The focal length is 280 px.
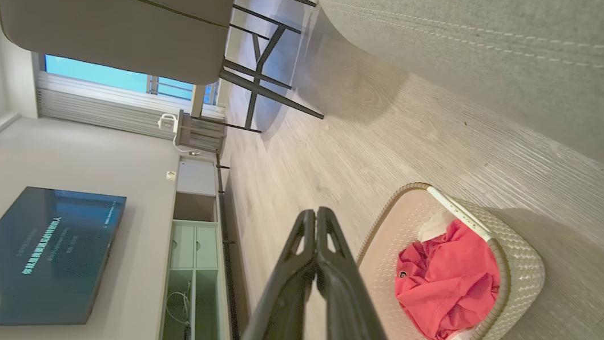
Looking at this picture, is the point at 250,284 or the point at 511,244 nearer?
the point at 511,244

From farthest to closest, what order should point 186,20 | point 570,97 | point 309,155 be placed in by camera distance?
point 309,155 > point 186,20 > point 570,97

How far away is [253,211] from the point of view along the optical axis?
1.883 m

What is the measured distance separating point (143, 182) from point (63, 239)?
0.908 metres

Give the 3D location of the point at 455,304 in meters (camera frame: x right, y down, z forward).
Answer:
(0.232, 0.203, 0.413)

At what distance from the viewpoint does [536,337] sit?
37.1cm

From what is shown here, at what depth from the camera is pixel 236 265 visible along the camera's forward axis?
2089 mm

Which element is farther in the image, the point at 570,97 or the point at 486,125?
the point at 486,125

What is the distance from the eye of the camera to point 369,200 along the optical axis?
772mm

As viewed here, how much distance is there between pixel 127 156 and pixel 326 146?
9.159ft

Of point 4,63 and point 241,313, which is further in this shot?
point 4,63

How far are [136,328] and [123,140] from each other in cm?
228.2

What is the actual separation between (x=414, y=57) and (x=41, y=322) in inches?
85.35

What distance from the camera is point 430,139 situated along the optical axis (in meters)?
0.604

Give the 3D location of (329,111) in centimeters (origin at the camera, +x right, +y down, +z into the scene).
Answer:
(10.7, -22.4, 107.7)

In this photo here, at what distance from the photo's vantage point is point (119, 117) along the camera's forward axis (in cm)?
329.7

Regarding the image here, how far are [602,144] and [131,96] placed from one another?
387.3 centimetres

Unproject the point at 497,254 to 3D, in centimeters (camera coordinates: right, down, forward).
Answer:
(21.6, 9.3, 29.9)

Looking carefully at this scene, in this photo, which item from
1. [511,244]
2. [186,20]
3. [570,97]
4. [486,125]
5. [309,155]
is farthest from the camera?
[309,155]

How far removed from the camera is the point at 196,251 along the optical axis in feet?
6.313

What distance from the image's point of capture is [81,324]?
1.568 metres

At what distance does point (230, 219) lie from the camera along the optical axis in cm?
247.3

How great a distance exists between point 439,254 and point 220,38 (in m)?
0.852
